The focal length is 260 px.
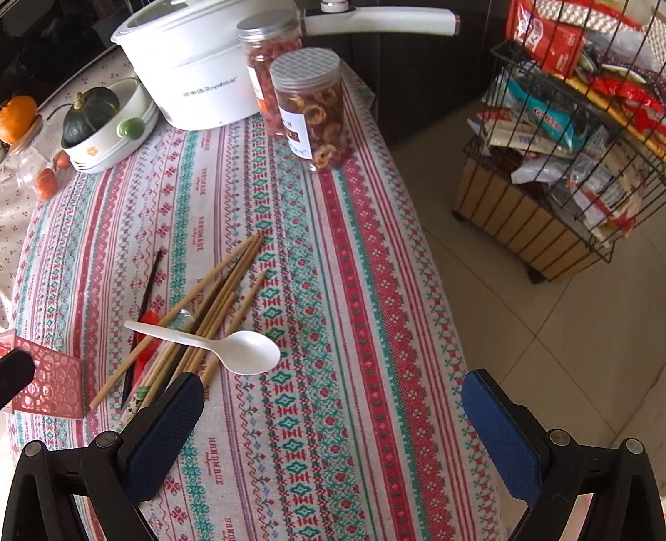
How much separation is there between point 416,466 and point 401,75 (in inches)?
24.99

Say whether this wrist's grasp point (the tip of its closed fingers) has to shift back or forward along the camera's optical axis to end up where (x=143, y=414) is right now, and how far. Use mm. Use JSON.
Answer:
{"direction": "back", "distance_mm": 55}

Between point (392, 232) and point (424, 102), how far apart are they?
0.549 meters

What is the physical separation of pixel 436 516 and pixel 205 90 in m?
0.468

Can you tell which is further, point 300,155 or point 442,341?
point 300,155

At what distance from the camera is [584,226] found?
0.360 meters

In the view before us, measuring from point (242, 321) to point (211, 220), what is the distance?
117 millimetres

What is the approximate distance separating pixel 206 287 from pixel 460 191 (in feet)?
1.575

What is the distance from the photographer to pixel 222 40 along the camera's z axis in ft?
0.751

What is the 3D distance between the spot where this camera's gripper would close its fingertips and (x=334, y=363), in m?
0.105

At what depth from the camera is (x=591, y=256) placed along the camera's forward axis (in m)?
0.380

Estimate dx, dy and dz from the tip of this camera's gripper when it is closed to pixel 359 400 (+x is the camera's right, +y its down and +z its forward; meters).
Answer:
(0.017, 0.054, 0.087)

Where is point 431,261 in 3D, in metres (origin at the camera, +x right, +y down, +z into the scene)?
(0.087, -0.016, 0.266)

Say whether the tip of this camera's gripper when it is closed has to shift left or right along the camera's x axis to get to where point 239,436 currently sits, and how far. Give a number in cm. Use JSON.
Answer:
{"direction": "left", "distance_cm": 7.6}

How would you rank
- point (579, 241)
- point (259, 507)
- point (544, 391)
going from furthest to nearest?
point (544, 391) → point (579, 241) → point (259, 507)

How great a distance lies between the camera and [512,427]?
70mm

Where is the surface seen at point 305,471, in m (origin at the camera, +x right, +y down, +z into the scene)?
(-0.022, 0.144, 0.198)

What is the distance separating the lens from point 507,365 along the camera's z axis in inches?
20.11

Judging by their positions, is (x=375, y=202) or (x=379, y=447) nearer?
(x=379, y=447)

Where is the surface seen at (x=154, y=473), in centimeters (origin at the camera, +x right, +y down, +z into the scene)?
(-5.2, 5.7, 6.5)

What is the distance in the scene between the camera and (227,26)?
215mm

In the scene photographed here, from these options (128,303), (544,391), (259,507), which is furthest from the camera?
(544,391)

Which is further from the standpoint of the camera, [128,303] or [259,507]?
[128,303]

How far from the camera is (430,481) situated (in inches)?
7.27

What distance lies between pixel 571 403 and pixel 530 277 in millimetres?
297

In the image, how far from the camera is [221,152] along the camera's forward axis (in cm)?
33.4

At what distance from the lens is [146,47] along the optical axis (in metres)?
0.209
